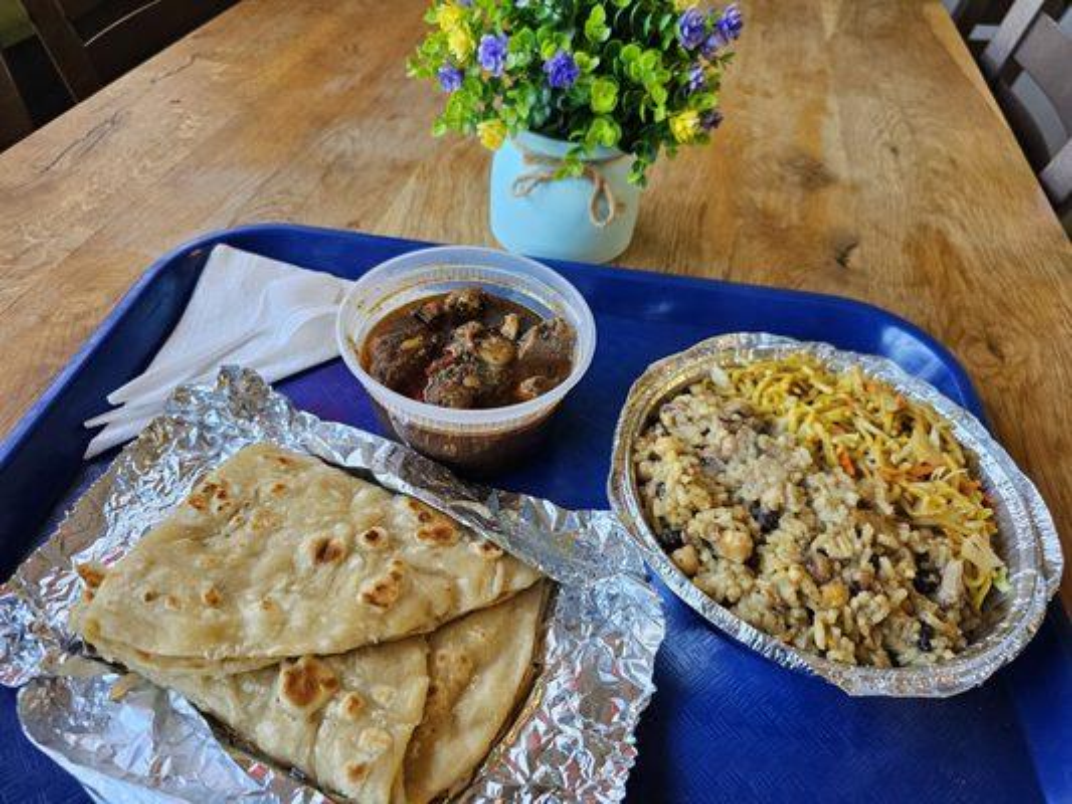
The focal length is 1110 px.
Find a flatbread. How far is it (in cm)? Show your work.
Pixel: (290, 569)
Edge pixels: (93, 589), (531, 569)
Size in pixels = sqrt((531 - 93)**2 + (589 - 569)**2) = 438 px
True size ~ 17.5 cm
Distance from the camera = focal length * true size / size in pixels = 1110 * 17.5 / 438 = 44.3 cm
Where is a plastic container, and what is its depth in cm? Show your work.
Pixel: (441, 278)
Edge pixels: (393, 260), (536, 441)
Size in pixels = sqrt((536 - 393)**2 + (441 - 260)**2) = 231 px
True size ~ 10.7 cm
Distance from the camera = focal length * true size / size in pixels = 1110 * 10.7 / 231 = 51.4 cm
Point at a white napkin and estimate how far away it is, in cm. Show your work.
Pixel: (232, 334)
Edge pixels: (85, 425), (328, 274)
Size in pixels = sqrt((328 - 85)**2 + (425 - 274)**2) = 286 px
True size ~ 14.1 cm
Distance from the camera = focal length * true size / size in pixels = 1110 * 14.1 / 286 = 54.7 cm
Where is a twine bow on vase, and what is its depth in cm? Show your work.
Pixel: (590, 171)
Edge pixels: (521, 159), (620, 204)
Size in pixels = sqrt((620 - 521)**2 + (204 - 159)**2) = 109 px
True size ~ 5.4 cm
Distance from the camera = focal length * true size / size in pixels = 1110 * 5.4 / 109 = 55.0 cm
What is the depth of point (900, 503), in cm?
47.6
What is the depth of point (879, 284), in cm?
62.3
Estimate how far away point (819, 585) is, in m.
0.446
